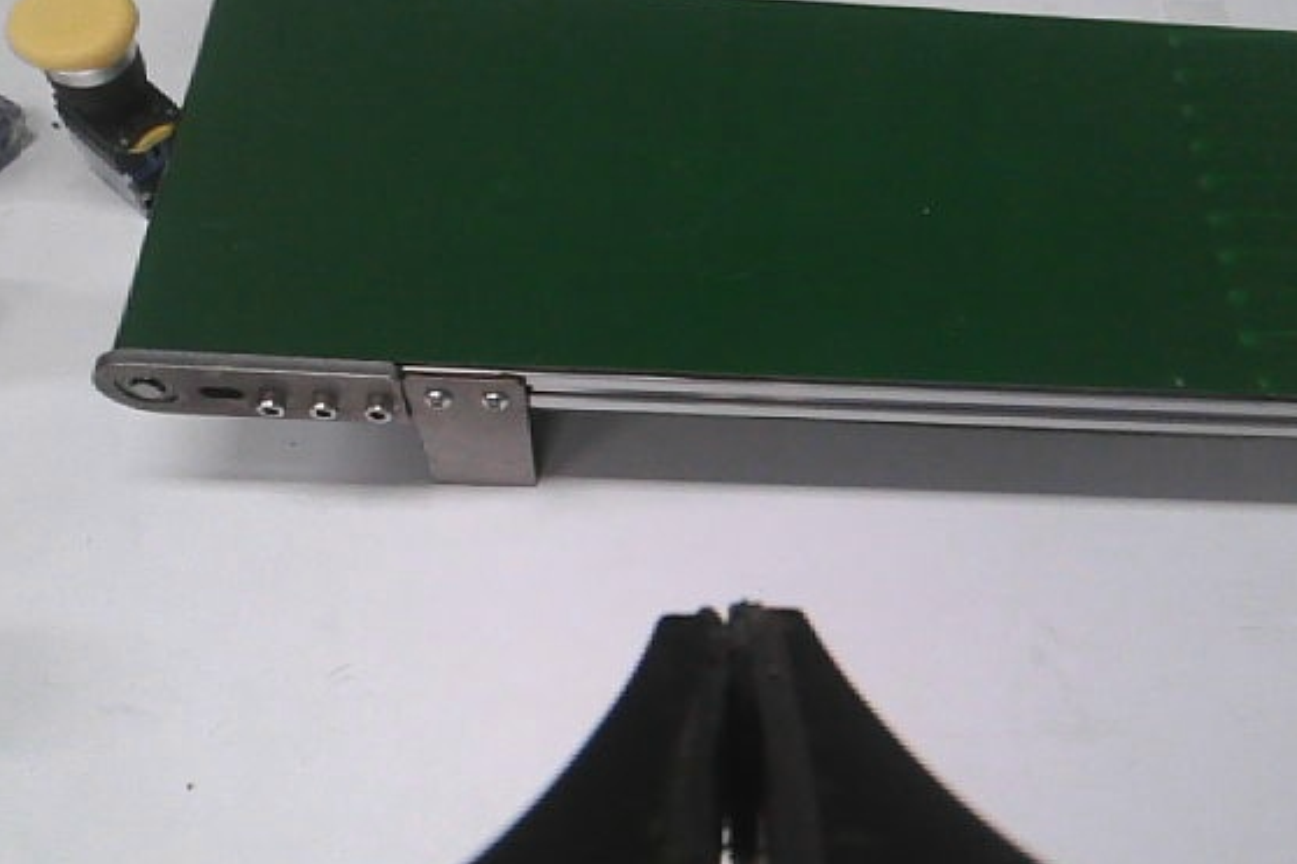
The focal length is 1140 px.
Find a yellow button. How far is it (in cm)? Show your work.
Pixel: (73, 24)
Edges: (8, 23), (136, 23)
Size in the image = 136 - 8 = 128 px
Real size ≈ 3.8 cm
Depth = focal length · real size / size in the image = 1140 · 3.8 / 128 = 33.8 cm
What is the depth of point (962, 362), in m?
0.329
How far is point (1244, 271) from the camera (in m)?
0.352
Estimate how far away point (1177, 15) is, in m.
0.499
